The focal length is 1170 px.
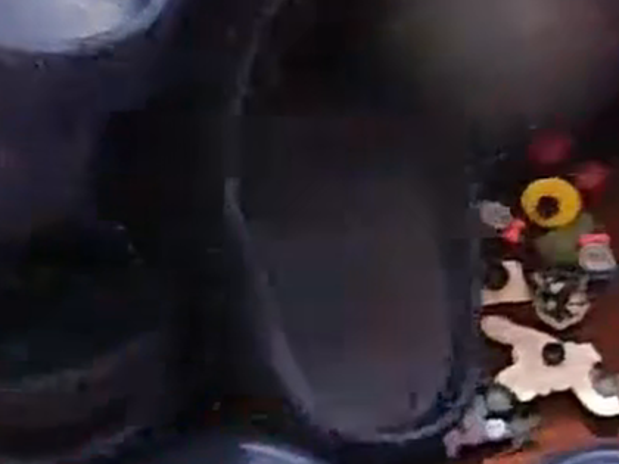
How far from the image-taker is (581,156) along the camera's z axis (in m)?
0.517

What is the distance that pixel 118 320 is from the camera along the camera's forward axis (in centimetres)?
40.9

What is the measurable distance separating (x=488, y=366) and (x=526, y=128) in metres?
0.116

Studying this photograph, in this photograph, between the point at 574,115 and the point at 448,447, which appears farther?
the point at 574,115

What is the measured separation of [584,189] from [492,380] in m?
0.108

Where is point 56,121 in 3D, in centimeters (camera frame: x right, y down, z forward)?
(-8.3, -3.7, 39.8)

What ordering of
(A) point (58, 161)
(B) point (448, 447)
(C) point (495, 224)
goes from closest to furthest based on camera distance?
(A) point (58, 161), (B) point (448, 447), (C) point (495, 224)

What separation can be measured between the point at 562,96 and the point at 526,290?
0.093 metres

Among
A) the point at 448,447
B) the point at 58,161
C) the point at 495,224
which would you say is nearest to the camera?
the point at 58,161

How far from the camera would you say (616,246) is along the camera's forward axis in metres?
0.498

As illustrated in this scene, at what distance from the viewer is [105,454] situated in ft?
1.312

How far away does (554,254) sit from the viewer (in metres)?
0.498

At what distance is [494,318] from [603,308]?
48 mm

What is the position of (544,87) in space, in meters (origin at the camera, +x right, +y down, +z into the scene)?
(0.105, -0.065, 0.518)

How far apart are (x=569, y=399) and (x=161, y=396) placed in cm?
16.0

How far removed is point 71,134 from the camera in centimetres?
40.2

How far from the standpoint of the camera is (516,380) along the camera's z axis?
459 mm

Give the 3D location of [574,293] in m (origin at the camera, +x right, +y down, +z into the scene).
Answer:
(0.111, 0.026, 0.484)

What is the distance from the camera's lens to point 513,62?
51.7cm

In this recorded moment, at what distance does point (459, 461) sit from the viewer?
17.58 inches

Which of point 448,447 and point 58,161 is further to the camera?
point 448,447
